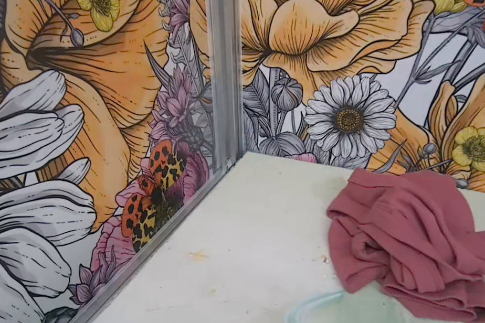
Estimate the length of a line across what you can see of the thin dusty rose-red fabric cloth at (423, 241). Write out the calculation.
Physical span ≈ 13.5 cm
Edges: (401, 302), (447, 175)
Span in pixels = √((447 − 401)² + (302 − 175)²) = 135 px
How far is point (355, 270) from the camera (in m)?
0.34
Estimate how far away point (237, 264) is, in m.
0.38
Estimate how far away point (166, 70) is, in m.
0.46
